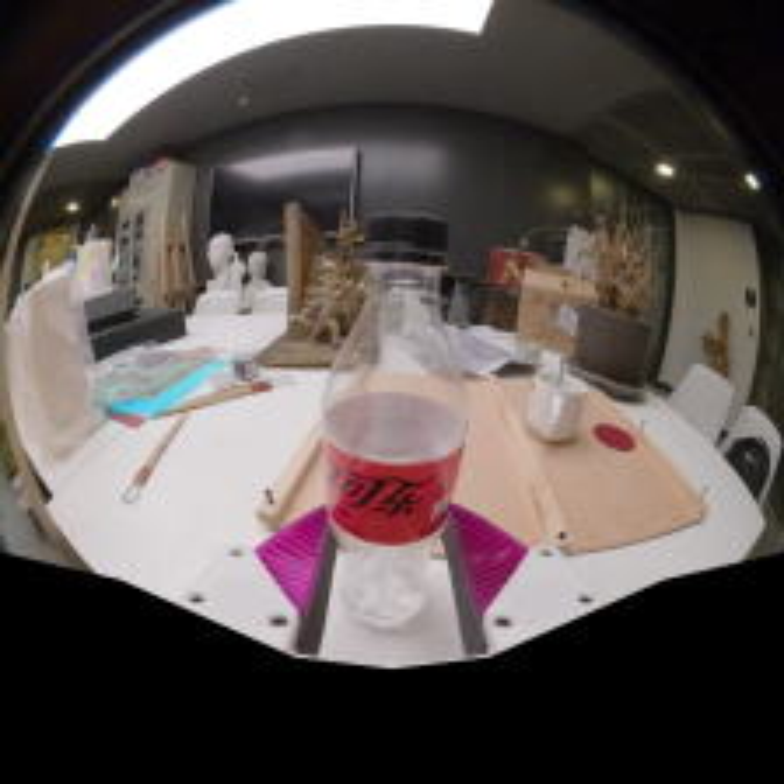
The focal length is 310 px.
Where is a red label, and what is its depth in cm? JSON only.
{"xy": [372, 502], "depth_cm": 10.1}
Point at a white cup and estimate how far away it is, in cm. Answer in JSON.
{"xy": [554, 414], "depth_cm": 37.2}
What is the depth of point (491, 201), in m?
2.251
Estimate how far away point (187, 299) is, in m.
2.442
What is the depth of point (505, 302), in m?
2.210
